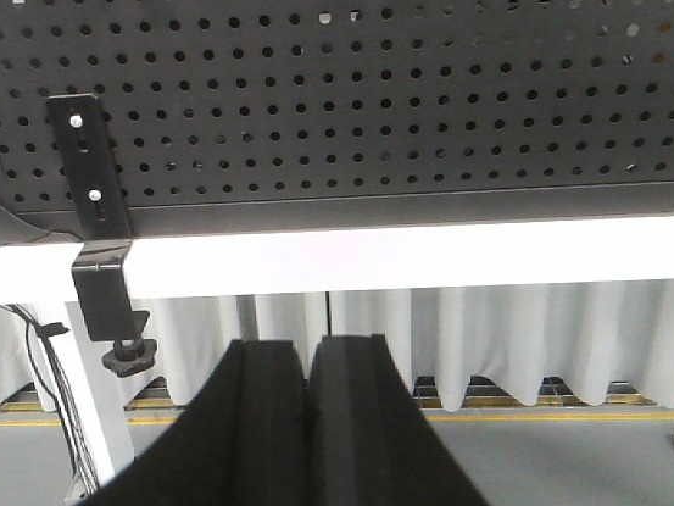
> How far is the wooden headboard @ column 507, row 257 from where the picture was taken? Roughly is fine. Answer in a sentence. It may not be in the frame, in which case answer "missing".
missing
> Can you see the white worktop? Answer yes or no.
yes
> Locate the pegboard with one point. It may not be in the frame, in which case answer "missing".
column 356, row 82
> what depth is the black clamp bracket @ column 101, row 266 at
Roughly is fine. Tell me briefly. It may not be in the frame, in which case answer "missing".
Somewhere near 35 centimetres.
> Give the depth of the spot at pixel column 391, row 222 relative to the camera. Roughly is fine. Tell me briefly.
Roughly 38 centimetres.
